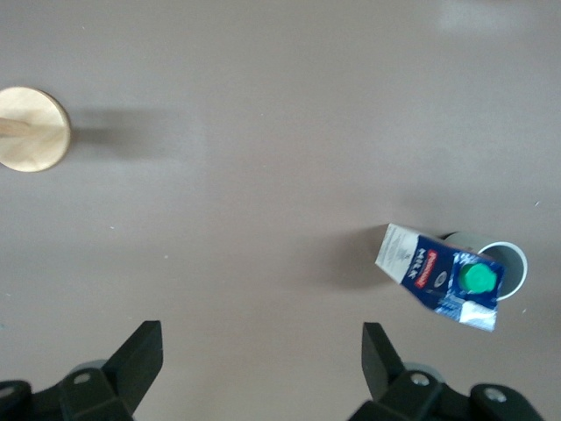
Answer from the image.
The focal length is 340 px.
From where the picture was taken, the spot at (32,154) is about 51 cm away.
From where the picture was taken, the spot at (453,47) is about 52 cm away.
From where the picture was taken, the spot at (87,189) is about 53 cm away.
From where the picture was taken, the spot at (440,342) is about 58 cm away.
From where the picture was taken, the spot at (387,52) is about 52 cm away.
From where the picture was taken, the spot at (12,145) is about 51 cm away.
